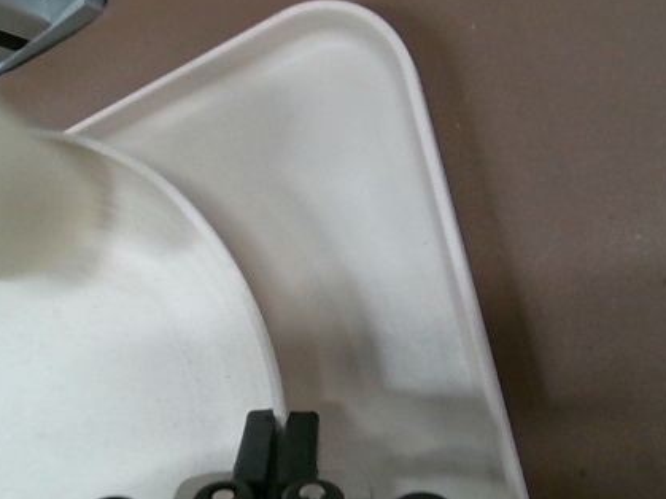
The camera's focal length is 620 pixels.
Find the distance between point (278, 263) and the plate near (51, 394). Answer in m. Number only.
0.098

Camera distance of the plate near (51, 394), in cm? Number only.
21.6

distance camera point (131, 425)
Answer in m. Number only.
0.207

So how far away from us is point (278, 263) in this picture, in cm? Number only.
19.0

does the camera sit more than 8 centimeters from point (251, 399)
Yes

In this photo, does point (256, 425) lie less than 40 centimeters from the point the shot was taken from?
Yes

